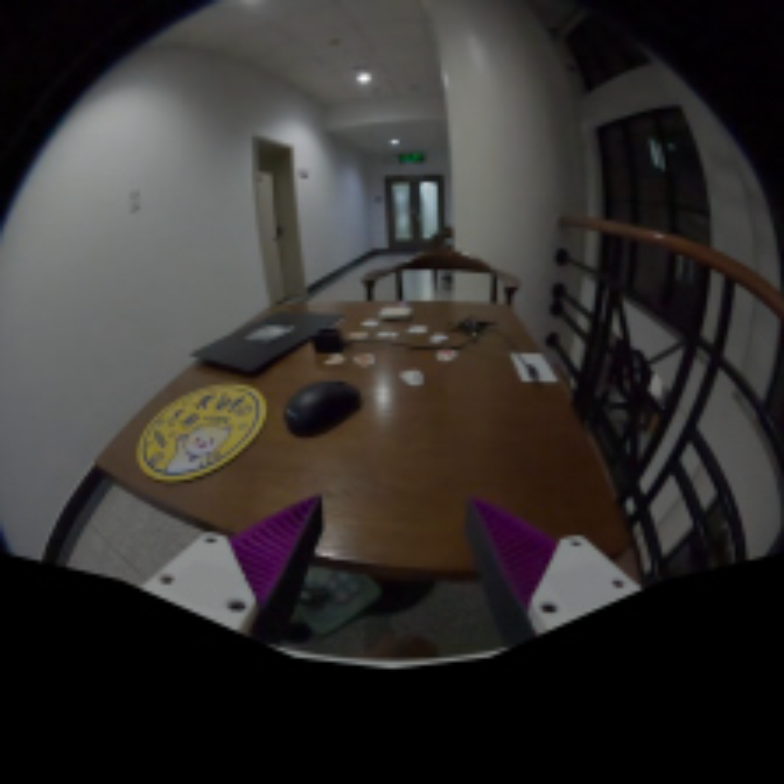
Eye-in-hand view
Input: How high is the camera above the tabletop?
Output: It's 9.3 inches up.
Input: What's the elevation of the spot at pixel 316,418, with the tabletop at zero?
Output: It's 0.6 inches up.
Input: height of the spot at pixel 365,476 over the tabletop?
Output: It's 0.0 inches up.
